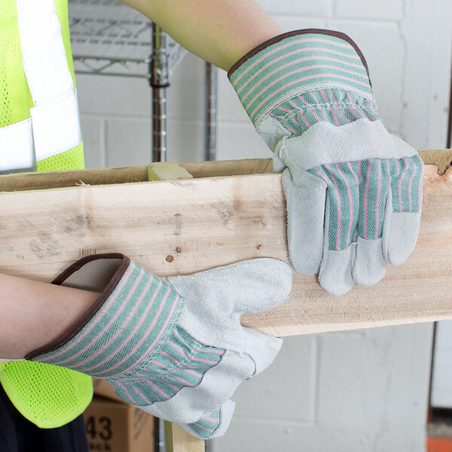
the striped canvas work glove located at <332, 158> span: 0.225 meters
depth of the glove cuff located at <114, 317>: 0.676 meters
3D dist the glove cuff located at <114, 317> to the striped canvas work glove located at <332, 158>: 0.219 meters
